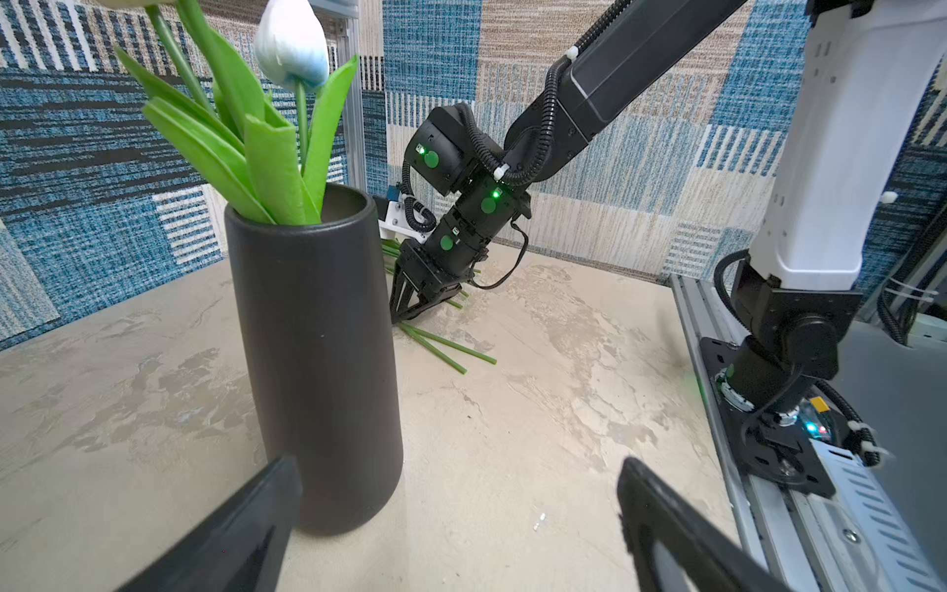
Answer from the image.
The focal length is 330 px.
> To push the black vase off the farther of the photo's left and right edges, which side of it do I poke, right or left?
left
> Because of the black vase, which side of the frame is the safe lane, left or right?
right
> After rotating the image 180 degrees, would the flower near [291, 50] be shown lower than the black vase?
yes
